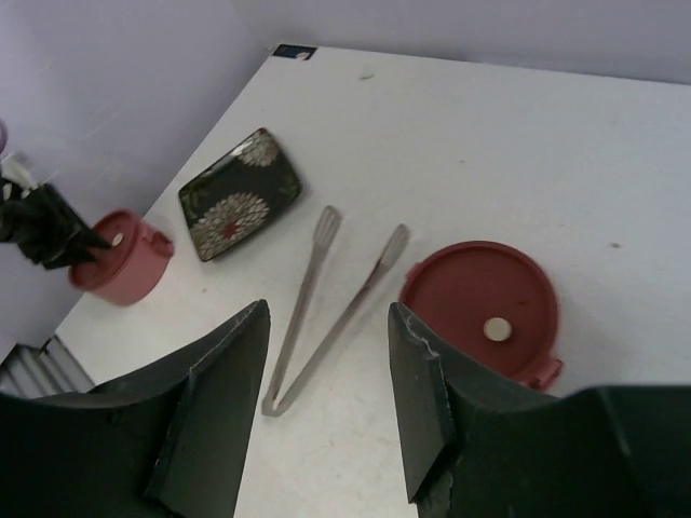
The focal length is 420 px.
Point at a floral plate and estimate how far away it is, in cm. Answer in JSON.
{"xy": [241, 193], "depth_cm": 68.5}
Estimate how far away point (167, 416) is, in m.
0.065
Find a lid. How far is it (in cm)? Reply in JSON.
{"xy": [483, 296], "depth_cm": 39.3}
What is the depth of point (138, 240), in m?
0.647
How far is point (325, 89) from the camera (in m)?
0.736
